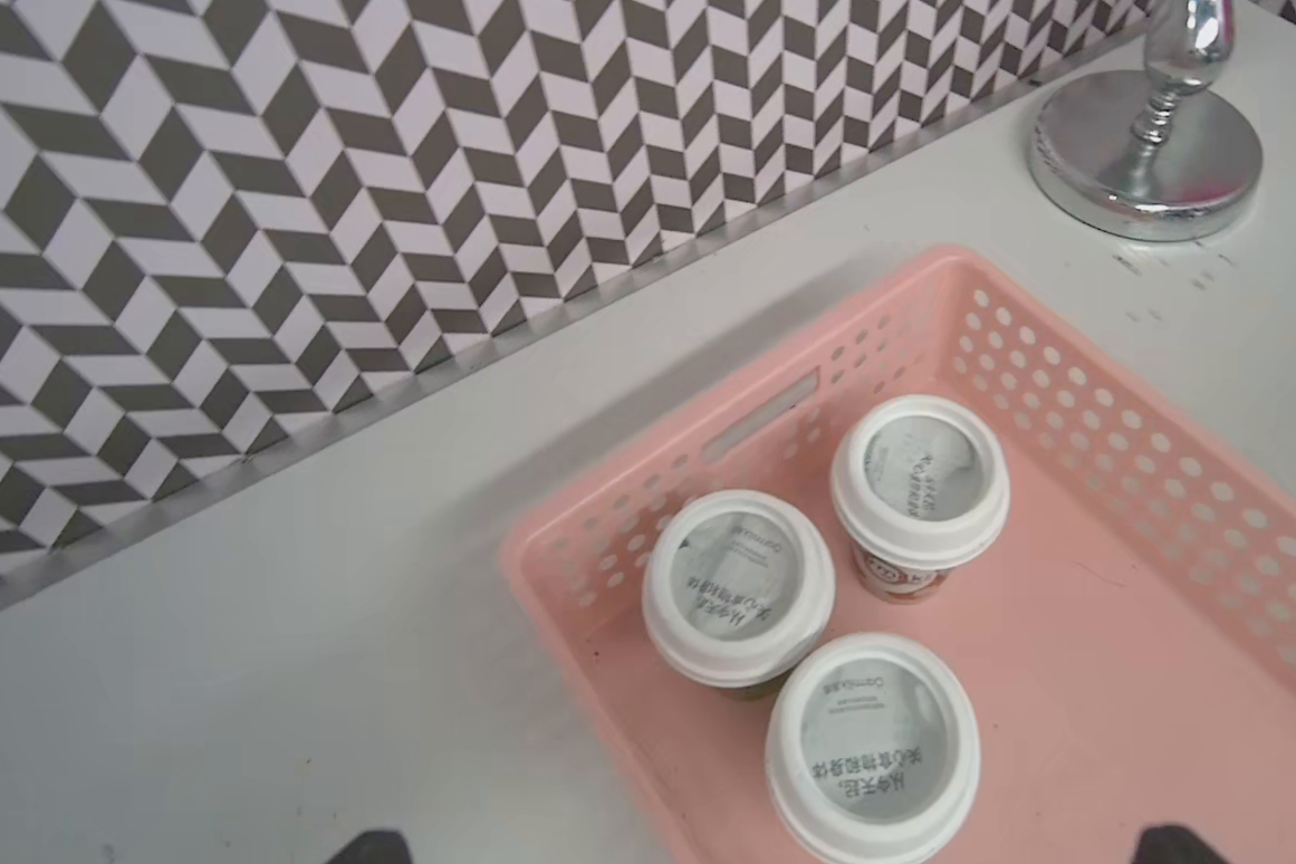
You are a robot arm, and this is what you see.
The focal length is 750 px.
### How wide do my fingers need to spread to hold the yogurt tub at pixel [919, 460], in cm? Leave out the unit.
6.9

